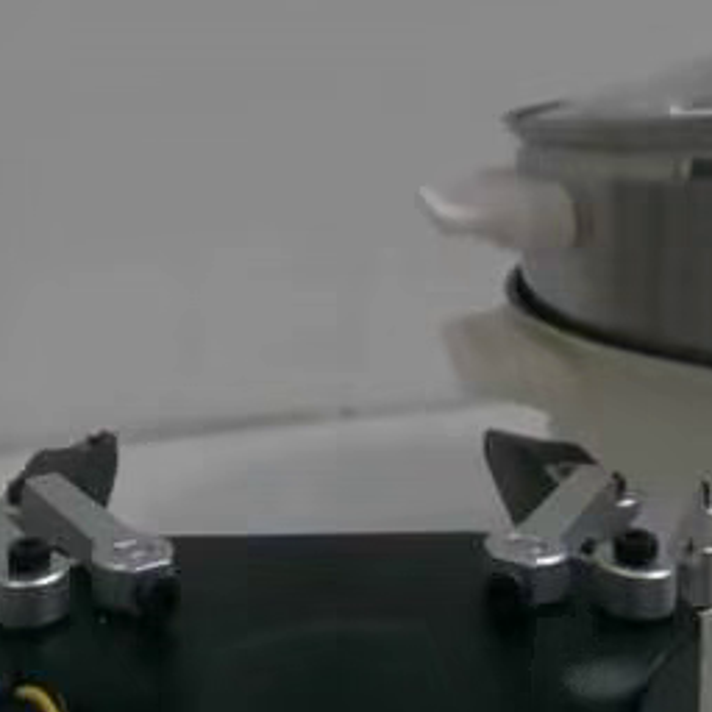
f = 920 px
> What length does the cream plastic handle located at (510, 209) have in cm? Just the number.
5.3
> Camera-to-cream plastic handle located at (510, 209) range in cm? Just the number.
32.3
